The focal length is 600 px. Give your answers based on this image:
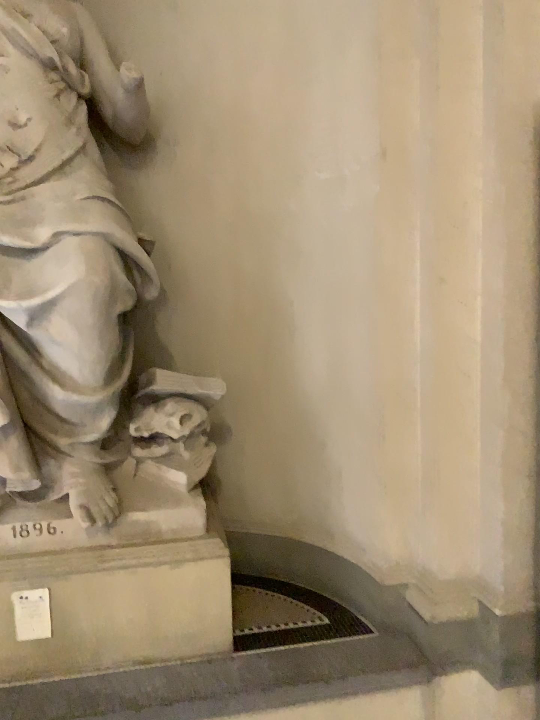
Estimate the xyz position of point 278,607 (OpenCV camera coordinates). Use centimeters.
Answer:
(4, 125, 300)

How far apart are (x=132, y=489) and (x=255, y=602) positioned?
0.95 metres

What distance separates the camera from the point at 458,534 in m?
2.64

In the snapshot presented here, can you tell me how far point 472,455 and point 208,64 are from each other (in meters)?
2.46

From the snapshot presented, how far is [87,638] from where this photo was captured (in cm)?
248

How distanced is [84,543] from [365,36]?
2494mm

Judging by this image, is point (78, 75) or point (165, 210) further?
point (165, 210)

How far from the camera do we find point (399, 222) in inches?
106

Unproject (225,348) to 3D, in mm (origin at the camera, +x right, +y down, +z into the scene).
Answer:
(-261, -52, 3393)

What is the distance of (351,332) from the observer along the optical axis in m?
2.88

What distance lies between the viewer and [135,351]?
303 cm

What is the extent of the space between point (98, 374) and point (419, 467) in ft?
4.85

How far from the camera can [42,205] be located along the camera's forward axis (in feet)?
7.82

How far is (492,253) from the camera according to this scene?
2375 mm

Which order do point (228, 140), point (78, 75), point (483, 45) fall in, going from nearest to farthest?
1. point (483, 45)
2. point (78, 75)
3. point (228, 140)

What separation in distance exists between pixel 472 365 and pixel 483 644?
1.19 m

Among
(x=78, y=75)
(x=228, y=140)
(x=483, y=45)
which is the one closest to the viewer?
(x=483, y=45)

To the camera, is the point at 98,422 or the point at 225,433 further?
the point at 225,433

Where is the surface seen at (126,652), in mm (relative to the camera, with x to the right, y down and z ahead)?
(-605, 1234, 2514)

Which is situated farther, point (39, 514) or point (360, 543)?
point (360, 543)

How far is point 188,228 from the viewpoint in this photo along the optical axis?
3.39m

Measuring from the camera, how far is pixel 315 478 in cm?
318

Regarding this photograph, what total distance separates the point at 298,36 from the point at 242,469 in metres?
2.32
